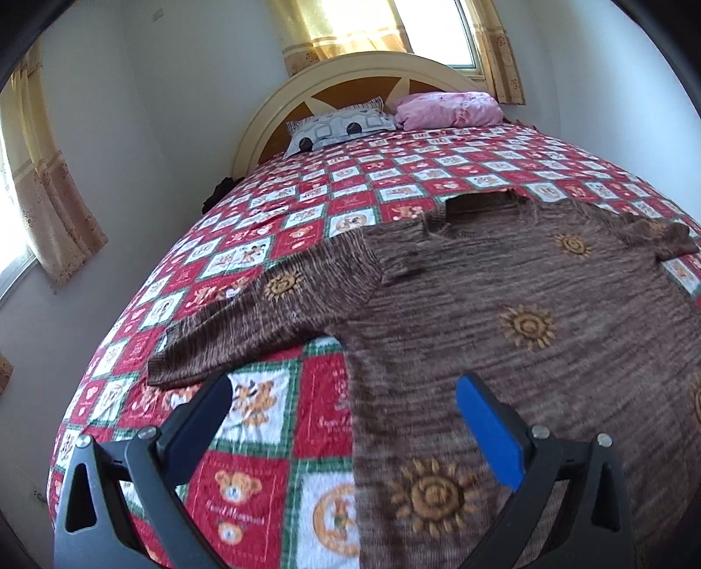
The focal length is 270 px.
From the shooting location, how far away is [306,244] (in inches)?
16.00

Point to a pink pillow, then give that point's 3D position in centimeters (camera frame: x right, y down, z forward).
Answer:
(447, 110), at (52.5, -93.9, 101.4)

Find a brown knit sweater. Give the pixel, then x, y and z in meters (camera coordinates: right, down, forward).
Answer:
(504, 333), at (0.136, 0.029, 0.194)

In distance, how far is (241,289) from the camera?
372 mm

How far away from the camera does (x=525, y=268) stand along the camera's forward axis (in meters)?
0.24

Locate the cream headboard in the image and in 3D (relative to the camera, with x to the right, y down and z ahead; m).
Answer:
(364, 75), at (0.135, -1.353, 1.199)

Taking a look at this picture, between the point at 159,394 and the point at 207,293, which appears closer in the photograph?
the point at 159,394

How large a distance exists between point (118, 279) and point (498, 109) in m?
2.16

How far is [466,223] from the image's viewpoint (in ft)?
1.08

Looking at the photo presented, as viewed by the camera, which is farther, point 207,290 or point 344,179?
point 344,179

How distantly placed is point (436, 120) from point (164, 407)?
1.45 meters

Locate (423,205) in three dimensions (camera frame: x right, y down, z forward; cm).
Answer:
(13.1, -15.0, 40.3)

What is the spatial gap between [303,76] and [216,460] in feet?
5.98

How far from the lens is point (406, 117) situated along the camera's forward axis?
1.11 meters

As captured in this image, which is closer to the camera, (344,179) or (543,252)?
(543,252)

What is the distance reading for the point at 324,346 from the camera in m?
0.25

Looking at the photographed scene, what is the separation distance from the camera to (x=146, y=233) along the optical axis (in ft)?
4.26

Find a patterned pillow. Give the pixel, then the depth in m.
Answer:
(342,127), 1.198 m

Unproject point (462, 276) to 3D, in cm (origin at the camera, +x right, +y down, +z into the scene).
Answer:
(12.5, -2.3, 25.8)

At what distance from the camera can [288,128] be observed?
1.43 metres

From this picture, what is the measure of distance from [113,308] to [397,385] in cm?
144.5
